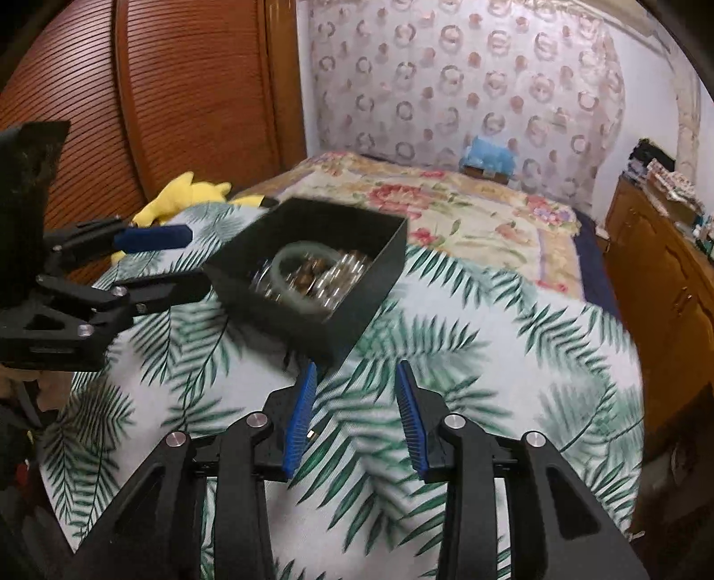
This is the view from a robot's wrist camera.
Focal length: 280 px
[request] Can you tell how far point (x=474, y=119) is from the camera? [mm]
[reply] About 1438 mm.
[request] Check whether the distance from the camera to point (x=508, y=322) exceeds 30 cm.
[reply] No.
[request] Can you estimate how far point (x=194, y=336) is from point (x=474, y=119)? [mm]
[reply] About 1995 mm.
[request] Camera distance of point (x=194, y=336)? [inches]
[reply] About 8.5 in.
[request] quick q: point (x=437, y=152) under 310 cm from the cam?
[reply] Yes.
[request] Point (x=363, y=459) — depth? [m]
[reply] About 0.145 m.
